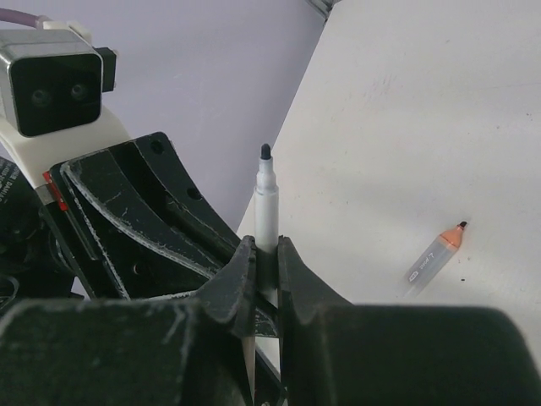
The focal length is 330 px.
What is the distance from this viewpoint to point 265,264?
0.425 feet

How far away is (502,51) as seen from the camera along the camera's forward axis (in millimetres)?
372

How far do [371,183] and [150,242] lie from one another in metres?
0.38

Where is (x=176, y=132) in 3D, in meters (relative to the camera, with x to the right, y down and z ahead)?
(-0.206, -0.157, 0.707)

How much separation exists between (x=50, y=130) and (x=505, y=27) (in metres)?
0.47

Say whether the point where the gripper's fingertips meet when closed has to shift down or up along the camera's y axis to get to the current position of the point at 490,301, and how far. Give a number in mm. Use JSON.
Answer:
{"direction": "down", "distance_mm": 71}

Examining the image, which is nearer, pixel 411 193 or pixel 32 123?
pixel 32 123

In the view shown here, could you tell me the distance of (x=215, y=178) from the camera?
77.3cm

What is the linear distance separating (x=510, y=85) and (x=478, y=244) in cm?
17.9

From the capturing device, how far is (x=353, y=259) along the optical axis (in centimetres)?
44.6

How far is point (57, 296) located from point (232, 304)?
234 millimetres

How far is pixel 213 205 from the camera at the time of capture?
30.75 inches

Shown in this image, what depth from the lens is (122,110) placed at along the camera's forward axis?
649mm

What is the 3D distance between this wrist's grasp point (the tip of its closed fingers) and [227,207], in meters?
0.66

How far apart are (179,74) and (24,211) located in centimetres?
56.1

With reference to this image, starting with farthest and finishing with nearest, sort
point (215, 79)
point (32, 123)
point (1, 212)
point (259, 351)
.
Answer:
point (215, 79), point (259, 351), point (1, 212), point (32, 123)

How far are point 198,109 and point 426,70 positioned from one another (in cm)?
46.1

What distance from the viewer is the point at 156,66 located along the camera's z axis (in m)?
0.66

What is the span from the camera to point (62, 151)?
162 millimetres

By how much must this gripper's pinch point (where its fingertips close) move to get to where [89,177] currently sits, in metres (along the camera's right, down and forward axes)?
(-0.082, -0.030, 0.000)

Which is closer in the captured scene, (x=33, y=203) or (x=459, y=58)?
(x=33, y=203)

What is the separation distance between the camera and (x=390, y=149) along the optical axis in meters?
0.46

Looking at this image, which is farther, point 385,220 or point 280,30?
point 280,30

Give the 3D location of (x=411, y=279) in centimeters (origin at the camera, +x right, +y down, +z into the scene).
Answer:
(15.1, 8.0, 35.4)

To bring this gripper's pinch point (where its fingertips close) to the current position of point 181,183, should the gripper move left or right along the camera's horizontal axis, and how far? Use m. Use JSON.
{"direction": "left", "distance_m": 0.047}

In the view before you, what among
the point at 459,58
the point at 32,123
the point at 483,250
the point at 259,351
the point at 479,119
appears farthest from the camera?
the point at 259,351

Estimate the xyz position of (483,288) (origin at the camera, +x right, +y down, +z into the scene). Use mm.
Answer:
(200, 78, 307)
